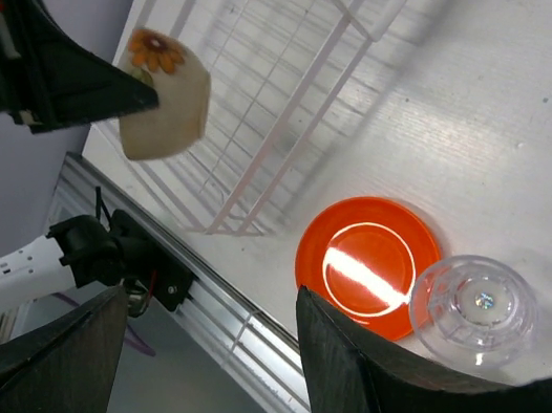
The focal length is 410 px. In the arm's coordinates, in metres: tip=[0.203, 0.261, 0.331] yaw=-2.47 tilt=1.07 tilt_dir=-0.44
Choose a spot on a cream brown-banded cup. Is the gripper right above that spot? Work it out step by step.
Cream brown-banded cup: pixel (158, 132)
Where the gripper would land: (426, 273)
Error right in the picture ≈ -0.160 m
Error up in the picture ≈ 0.118 m
Picture right, in the arm's axes = (cos(yaw), sin(yaw)) = (cos(-2.47), sin(-2.47)) = (-0.783, -0.622)
Picture up, in the arm's axes = (-sin(yaw), cos(yaw)) = (0.622, -0.783)
Move = error right × picture right + error up × picture up = -0.160 × (-0.783, -0.622) + 0.118 × (0.622, -0.783) = (0.199, 0.007) m
Goal = tip + move = (0.203, 0.261) + (0.199, 0.007) = (0.402, 0.268) m
Length of the move = √(0.199² + 0.007²) = 0.199 m
Lined up (within 0.02 m)? 0.199 ≥ 0.02, so no
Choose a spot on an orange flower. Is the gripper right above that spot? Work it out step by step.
Orange flower: pixel (154, 50)
Where the gripper would land: (426, 273)
Error right in the picture ≈ -0.150 m
Error up in the picture ≈ 0.181 m
Picture right, in the arm's axes = (cos(yaw), sin(yaw)) = (cos(-2.47), sin(-2.47)) = (-0.783, -0.622)
Picture up, in the arm's axes = (-sin(yaw), cos(yaw)) = (0.622, -0.783)
Move = error right × picture right + error up × picture up = -0.150 × (-0.783, -0.622) + 0.181 × (0.622, -0.783) = (0.230, -0.048) m
Goal = tip + move = (0.203, 0.261) + (0.230, -0.048) = (0.433, 0.213) m
Length of the move = √(0.230² + (-0.048)²) = 0.235 m
Lined up (within 0.02 m)? 0.235 ≥ 0.02, so no
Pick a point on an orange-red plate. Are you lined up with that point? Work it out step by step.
Orange-red plate: pixel (364, 252)
Where the gripper would land: (426, 273)
Error right in the picture ≈ -0.061 m
Error up in the picture ≈ 0.021 m
Picture right, in the arm's axes = (cos(yaw), sin(yaw)) = (cos(-2.47), sin(-2.47)) = (-0.783, -0.622)
Picture up, in the arm's axes = (-sin(yaw), cos(yaw)) = (0.622, -0.783)
Move = error right × picture right + error up × picture up = -0.061 × (-0.783, -0.622) + 0.021 × (0.622, -0.783) = (0.061, 0.021) m
Goal = tip + move = (0.203, 0.261) + (0.061, 0.021) = (0.264, 0.282) m
Length of the move = √(0.061² + 0.021²) = 0.065 m
Lined up (within 0.02 m)? 0.065 ≥ 0.02, so no
